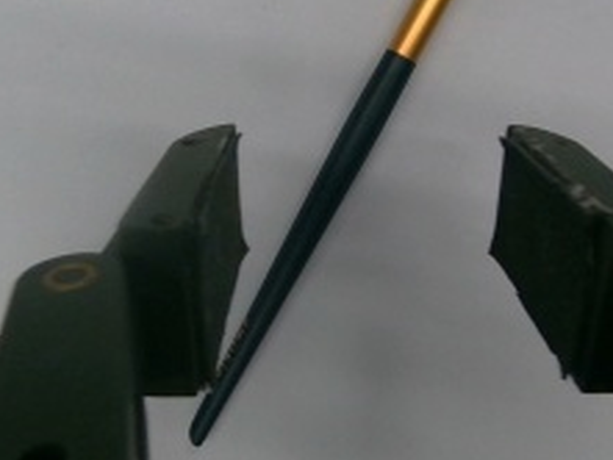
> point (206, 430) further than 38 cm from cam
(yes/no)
no
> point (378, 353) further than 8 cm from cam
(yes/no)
yes
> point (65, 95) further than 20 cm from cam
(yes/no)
no
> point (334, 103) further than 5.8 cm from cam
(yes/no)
yes
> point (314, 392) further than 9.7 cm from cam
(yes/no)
yes
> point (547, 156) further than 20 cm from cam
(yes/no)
no
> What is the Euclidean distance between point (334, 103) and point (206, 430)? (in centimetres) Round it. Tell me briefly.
Just about 9 cm.
